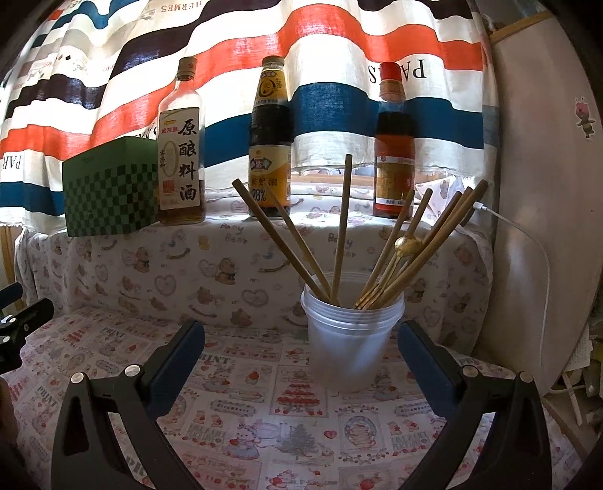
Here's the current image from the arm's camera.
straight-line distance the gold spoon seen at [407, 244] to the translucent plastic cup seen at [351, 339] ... 9.7 centimetres
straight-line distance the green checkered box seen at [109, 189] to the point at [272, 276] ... 26.0 centimetres
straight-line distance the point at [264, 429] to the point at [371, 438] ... 9.2 centimetres
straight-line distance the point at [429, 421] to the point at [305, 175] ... 40.8 centimetres
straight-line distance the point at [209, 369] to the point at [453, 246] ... 34.9 centimetres
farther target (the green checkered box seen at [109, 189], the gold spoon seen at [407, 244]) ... The green checkered box
